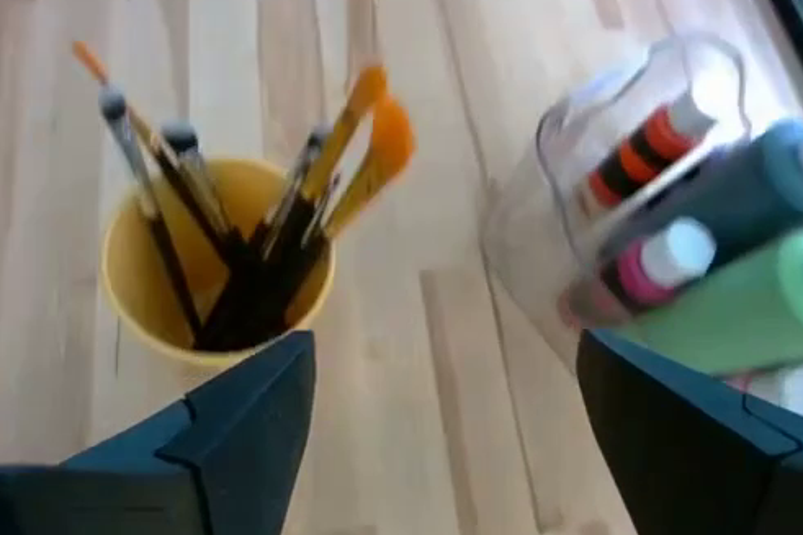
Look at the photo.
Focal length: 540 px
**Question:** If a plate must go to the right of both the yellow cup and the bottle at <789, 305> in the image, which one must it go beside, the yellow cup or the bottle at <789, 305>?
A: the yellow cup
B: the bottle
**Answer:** B

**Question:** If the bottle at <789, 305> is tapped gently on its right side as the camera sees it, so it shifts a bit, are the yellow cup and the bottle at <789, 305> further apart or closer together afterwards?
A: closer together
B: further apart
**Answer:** A

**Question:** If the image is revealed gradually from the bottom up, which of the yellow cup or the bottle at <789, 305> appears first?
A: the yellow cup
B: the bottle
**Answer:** B

